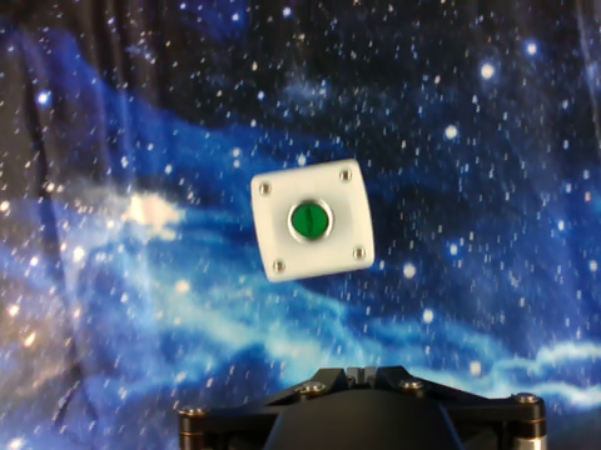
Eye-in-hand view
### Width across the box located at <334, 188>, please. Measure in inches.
3.0 inches

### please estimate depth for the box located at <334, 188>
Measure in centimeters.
37.0 centimeters

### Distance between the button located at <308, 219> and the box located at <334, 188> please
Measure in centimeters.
2.8 centimeters

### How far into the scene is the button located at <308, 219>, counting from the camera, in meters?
0.362 meters

